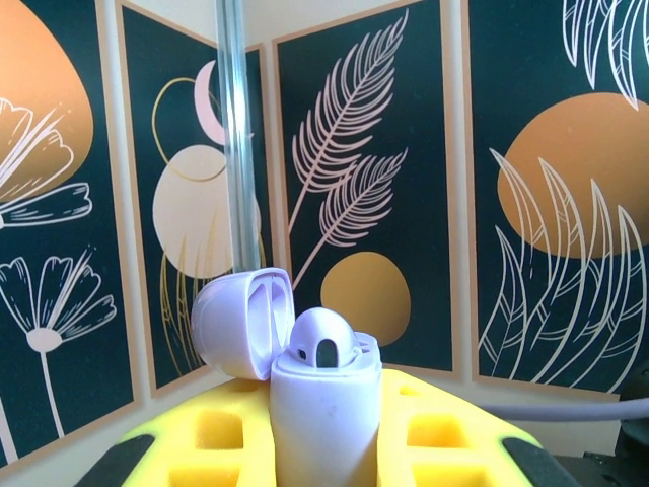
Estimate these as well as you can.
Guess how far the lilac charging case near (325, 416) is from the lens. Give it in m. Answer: The lilac charging case near (325, 416) sits about 0.063 m away.
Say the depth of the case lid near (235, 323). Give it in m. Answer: Depth: 0.071 m.
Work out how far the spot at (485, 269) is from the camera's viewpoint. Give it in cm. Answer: 63.5 cm or so.
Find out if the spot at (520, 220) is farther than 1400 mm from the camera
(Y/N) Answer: N
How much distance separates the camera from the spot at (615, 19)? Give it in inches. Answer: I'd say 20.6 in.
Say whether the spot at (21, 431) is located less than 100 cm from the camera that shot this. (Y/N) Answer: Y
